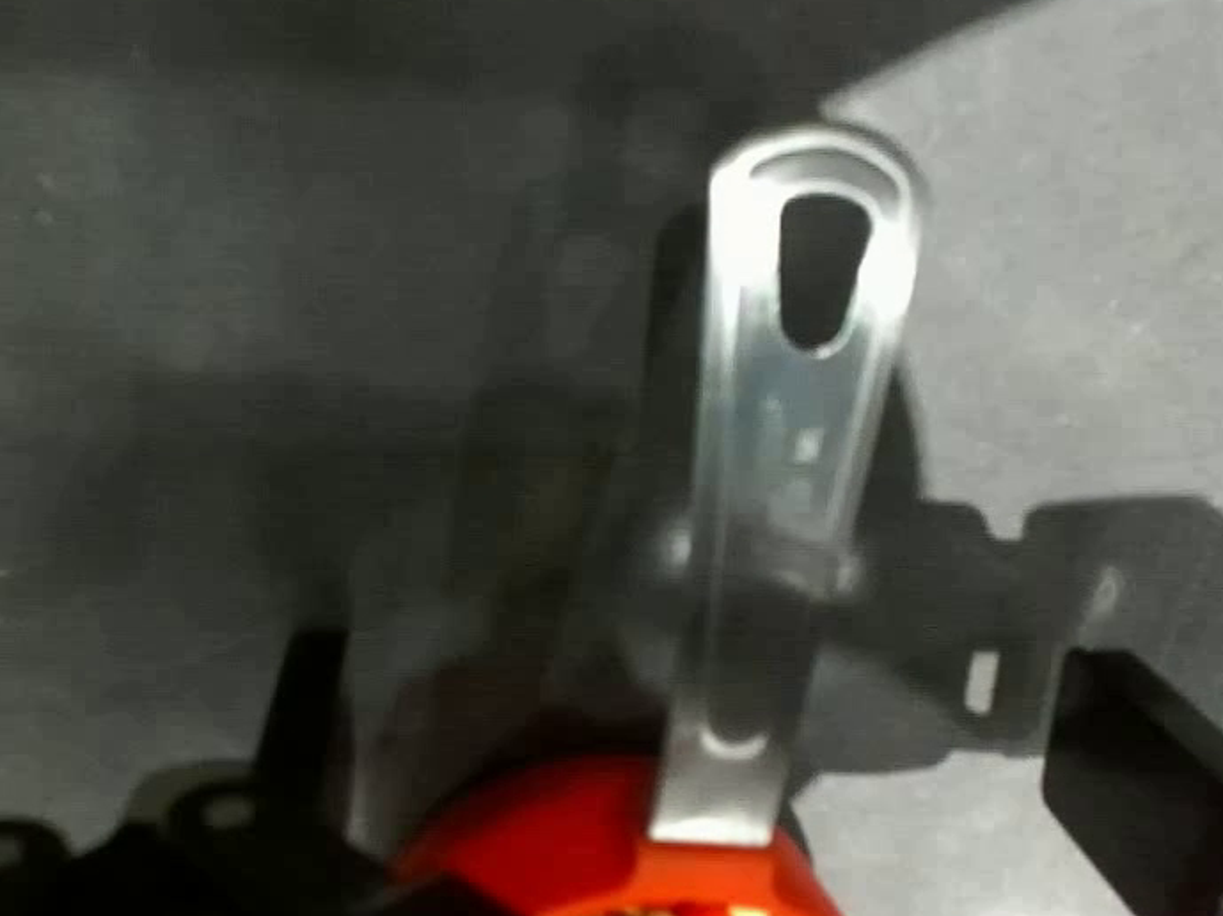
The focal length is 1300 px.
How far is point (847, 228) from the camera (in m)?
0.143
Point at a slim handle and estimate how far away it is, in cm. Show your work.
Position in the image: (789, 398)
Edges: (755, 845), (822, 126)
Apparent size = sqrt((822 - 755)^2 + (845 - 126)^2) = 722 px
True size: about 8.0 cm
Distance = focal length * true size / apparent size = 1300 * 8.0 / 722 = 14.4 cm
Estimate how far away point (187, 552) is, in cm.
15.3
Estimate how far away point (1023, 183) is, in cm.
14.8
